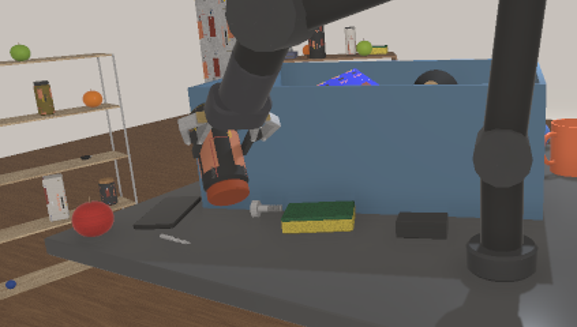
(1) Roughly how far is the sponge located at (318, 217) from the mug located at (572, 147) in the actual scene?
(A) 531 mm
(B) 260 mm
Solution: (A) 531 mm
(2) Camera-to-jar located at (223, 166) range?
(A) 463 mm
(B) 1352 mm
(C) 271 mm
(D) 791 mm
Solution: (D) 791 mm
(3) How far would I have to move to get from the phone located at (167, 213) to the jar located at (223, 166) in a straight line?
(A) 65 mm
(B) 310 mm
(C) 30 mm
(D) 142 mm
Solution: (B) 310 mm
(4) If you stretched a string from the spot at pixel (509, 214) straight to the spot at pixel (510, 173), how long would it be?
(A) 59 mm
(B) 96 mm
Solution: (A) 59 mm
(5) Which has more distance from the camera: the mug located at (572, 147) or the spot at pixel (437, 147)?
(A) the mug located at (572, 147)
(B) the spot at pixel (437, 147)
Solution: (A) the mug located at (572, 147)
(6) I'd like the distance from the camera to the phone located at (167, 213).
(A) 529 mm
(B) 1064 mm
Solution: (B) 1064 mm
